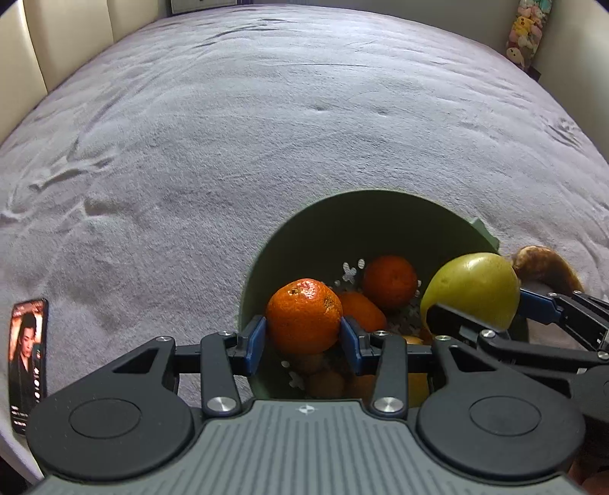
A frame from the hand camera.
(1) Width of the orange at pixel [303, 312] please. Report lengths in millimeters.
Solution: about 40 mm
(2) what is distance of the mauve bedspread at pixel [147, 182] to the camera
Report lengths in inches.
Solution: about 12.0 in
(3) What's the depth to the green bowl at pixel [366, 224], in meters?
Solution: about 0.223 m
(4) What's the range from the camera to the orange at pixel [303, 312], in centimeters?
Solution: about 14.3 cm
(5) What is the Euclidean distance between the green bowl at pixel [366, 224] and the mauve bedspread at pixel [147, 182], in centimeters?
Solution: about 26.6 cm
